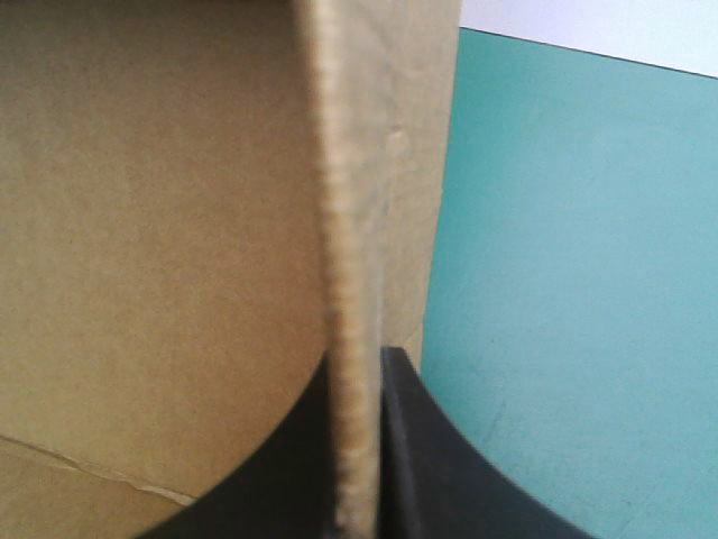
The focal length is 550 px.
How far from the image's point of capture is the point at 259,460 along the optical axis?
0.08m

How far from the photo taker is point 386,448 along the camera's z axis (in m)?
0.09

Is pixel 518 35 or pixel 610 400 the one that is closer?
pixel 610 400

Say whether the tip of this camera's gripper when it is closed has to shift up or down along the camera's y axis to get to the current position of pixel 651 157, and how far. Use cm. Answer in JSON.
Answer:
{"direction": "up", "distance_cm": 9.4}

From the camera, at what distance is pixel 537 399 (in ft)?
1.12

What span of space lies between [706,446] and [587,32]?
12.74 inches

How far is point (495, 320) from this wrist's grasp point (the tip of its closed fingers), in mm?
261

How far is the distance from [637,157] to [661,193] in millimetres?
33

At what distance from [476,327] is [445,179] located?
0.391 feet

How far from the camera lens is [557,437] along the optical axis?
0.33m

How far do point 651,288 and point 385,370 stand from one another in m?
0.31

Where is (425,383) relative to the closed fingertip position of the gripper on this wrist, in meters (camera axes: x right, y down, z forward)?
(0.042, 0.058, 0.234)

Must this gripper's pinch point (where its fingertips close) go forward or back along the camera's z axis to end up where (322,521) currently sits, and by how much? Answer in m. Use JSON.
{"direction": "back", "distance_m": 0.061}

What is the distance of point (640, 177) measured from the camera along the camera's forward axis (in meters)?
0.40

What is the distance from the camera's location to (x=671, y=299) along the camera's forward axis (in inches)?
13.94

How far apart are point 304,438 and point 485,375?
0.29 meters

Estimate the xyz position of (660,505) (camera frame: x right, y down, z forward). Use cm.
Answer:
(16.5, 14.4, 30.6)

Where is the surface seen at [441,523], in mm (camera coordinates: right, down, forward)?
(9, 31, 61)

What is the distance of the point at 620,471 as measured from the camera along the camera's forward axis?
31.6 cm

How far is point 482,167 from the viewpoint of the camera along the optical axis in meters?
0.42

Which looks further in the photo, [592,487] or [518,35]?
[518,35]

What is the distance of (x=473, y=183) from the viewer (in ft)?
1.37

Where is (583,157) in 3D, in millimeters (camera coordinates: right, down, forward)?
(167, -63, 412)

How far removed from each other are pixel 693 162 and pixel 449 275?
0.19 meters
